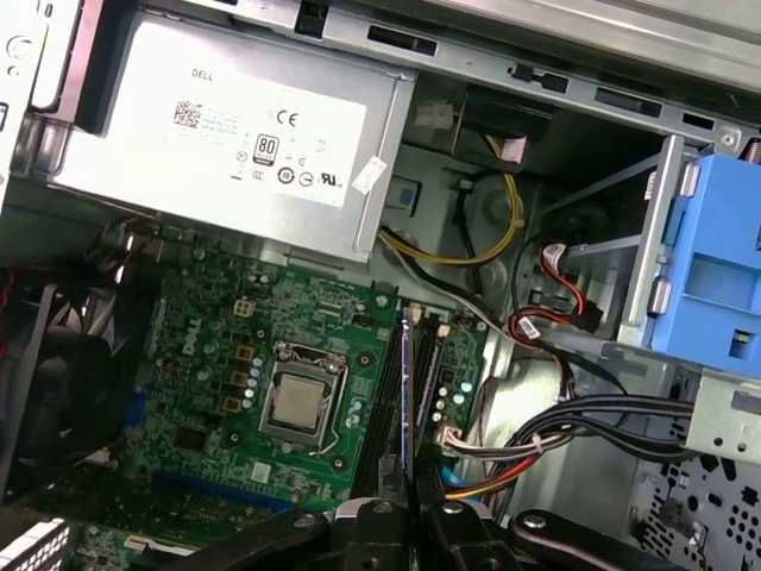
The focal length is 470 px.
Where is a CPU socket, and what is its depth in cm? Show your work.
Location: (307, 381)
Edges: (293, 441), (313, 348)
Size in the image = √((313 − 293)² + (441 − 348)²) = 95 px
Real size ≈ 6.6 cm
Depth = focal length × real size ÷ size in the image = 470 × 6.6 ÷ 95 = 32.7 cm
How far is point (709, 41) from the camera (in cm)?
17.8
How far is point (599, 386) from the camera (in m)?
0.285
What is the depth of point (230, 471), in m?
0.329
